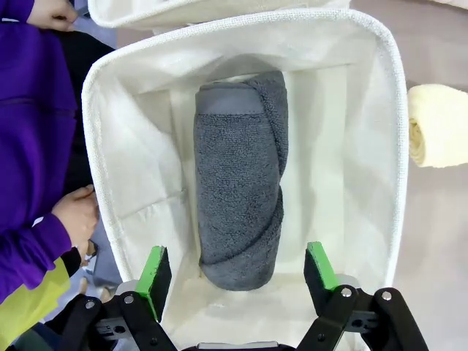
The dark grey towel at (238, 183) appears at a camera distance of 22.9cm.
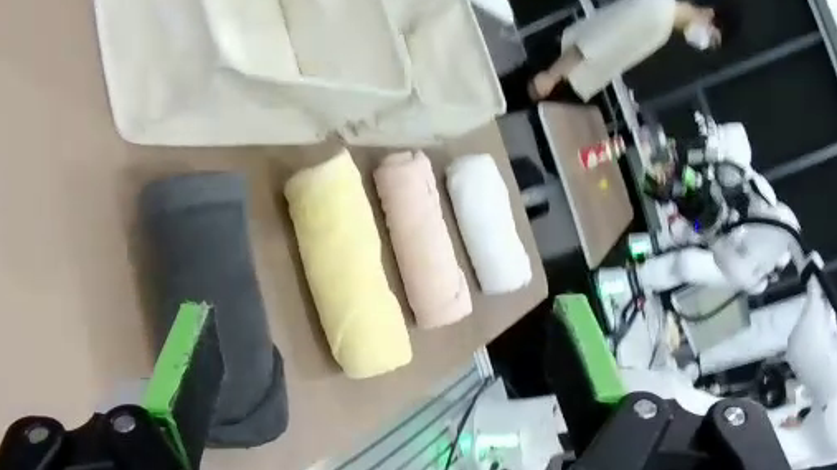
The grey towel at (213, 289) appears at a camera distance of 40.1cm.
